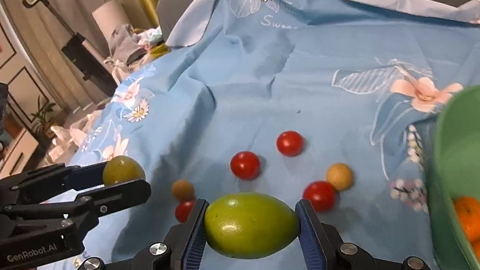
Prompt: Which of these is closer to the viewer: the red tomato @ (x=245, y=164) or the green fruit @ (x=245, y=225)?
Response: green fruit

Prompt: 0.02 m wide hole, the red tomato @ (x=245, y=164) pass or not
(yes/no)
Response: No

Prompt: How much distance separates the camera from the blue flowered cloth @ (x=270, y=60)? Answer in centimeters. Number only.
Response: 35.2

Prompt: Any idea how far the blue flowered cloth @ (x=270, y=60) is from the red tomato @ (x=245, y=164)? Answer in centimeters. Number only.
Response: 19.5

